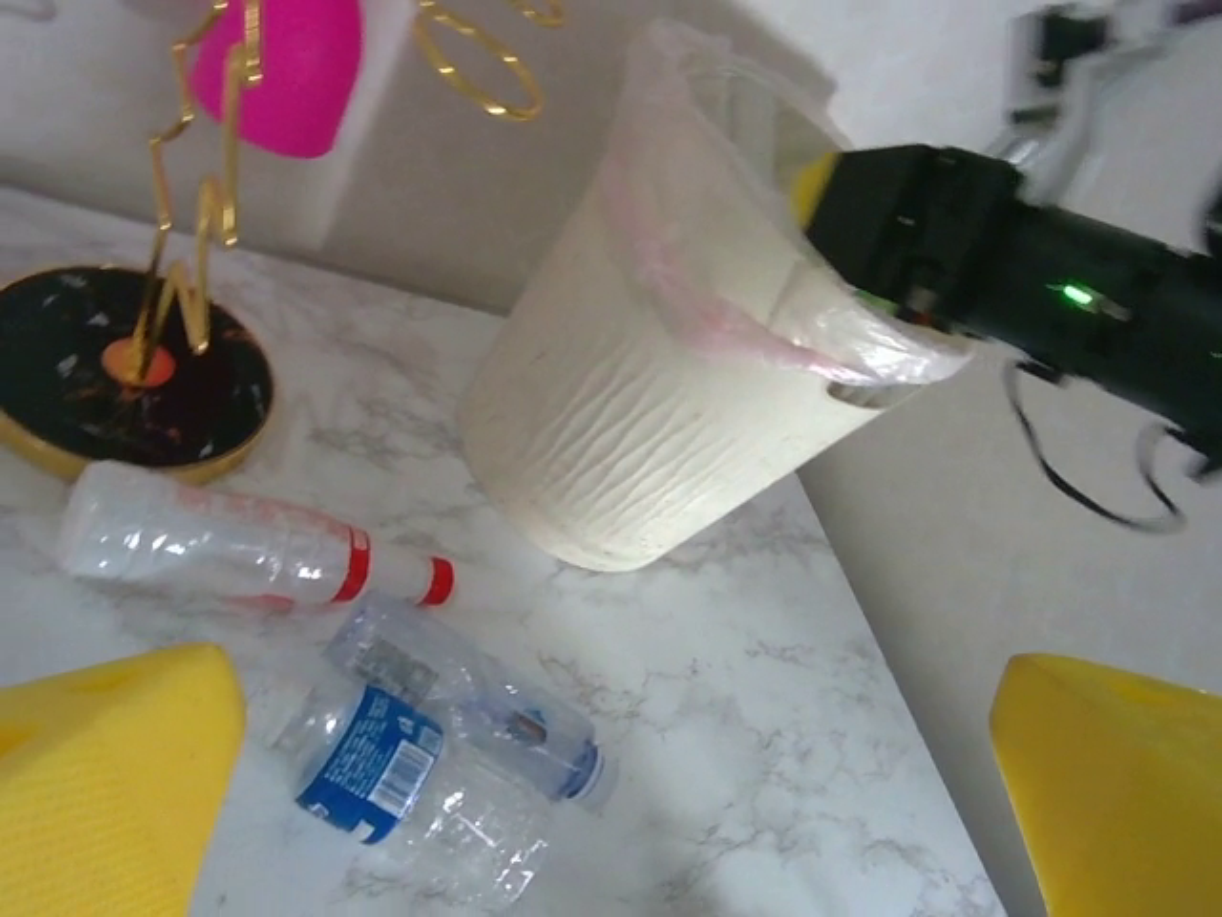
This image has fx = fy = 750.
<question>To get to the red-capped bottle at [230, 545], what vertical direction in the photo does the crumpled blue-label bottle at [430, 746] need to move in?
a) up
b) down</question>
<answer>a)</answer>
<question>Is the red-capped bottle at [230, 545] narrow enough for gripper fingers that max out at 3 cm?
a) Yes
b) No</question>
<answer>b)</answer>
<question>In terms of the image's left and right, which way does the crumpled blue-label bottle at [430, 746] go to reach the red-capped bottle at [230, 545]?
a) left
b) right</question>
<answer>a)</answer>
